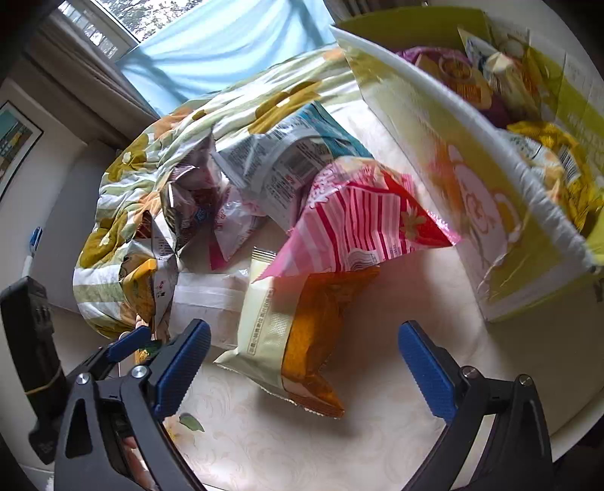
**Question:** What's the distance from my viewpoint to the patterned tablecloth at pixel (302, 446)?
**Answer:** 14.8 cm

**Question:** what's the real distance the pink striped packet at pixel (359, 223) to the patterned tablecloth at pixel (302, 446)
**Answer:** 18.3 cm

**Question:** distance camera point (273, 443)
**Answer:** 15.7 cm

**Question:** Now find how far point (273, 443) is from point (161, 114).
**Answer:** 176.7 cm

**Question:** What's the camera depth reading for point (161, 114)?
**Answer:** 112.8 cm

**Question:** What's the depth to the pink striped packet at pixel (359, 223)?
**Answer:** 13.1 cm

